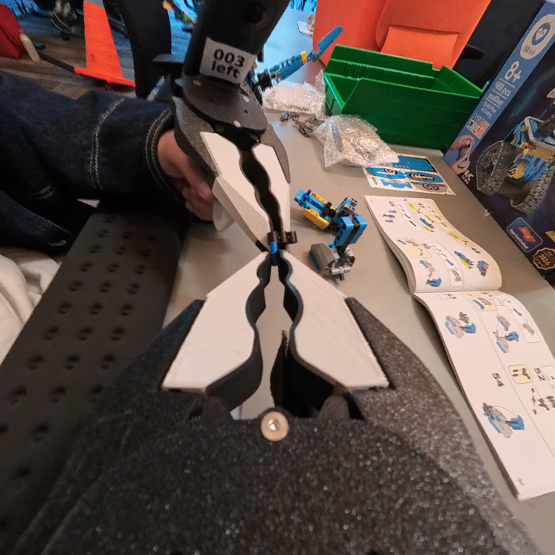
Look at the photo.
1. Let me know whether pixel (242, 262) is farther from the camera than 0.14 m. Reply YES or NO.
YES
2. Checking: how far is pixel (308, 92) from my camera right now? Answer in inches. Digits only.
20.8
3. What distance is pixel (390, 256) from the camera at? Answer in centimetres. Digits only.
31.3
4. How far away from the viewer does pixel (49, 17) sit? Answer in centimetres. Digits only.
251.5
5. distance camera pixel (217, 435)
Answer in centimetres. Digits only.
5.0
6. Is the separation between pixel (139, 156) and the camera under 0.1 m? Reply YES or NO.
NO
